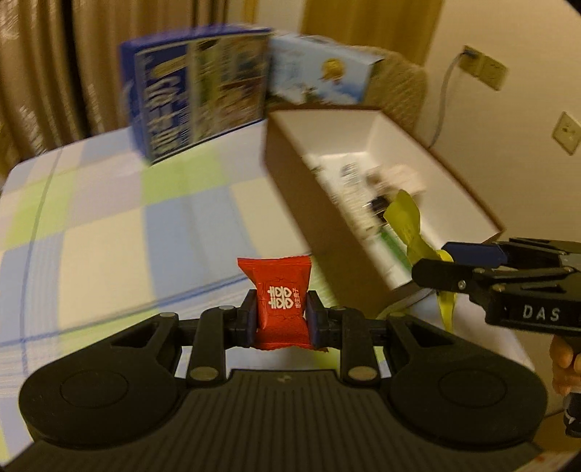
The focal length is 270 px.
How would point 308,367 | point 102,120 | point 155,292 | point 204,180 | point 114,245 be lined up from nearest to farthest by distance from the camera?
point 308,367 < point 155,292 < point 114,245 < point 204,180 < point 102,120

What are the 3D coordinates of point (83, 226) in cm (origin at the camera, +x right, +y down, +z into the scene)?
(-31.7, -0.8, 34.3)

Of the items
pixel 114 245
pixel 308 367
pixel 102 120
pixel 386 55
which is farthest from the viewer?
pixel 102 120

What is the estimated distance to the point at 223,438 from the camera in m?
0.04

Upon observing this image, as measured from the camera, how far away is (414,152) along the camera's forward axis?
43.8 cm

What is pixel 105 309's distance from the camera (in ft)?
0.90

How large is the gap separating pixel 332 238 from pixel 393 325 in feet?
0.71

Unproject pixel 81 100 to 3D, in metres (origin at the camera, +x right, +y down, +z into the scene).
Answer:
(-1.081, -0.698, 1.019)

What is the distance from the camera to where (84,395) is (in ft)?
0.14

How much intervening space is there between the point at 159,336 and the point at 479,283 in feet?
0.51

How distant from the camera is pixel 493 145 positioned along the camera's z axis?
0.63 m

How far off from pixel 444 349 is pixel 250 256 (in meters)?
0.31

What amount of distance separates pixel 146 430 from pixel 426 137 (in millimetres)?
1061

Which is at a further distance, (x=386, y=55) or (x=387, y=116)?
(x=386, y=55)

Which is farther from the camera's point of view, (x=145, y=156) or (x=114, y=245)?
(x=145, y=156)

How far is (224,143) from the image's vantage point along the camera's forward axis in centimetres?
52.1

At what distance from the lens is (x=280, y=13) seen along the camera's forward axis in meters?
0.59

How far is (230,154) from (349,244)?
1.073ft

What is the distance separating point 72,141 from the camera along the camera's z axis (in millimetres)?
1103

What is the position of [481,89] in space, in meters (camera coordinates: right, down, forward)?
(0.612, -0.439, 0.591)

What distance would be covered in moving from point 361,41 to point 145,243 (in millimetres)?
744

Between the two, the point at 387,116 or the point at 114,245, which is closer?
the point at 114,245

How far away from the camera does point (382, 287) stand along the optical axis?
23.0 centimetres
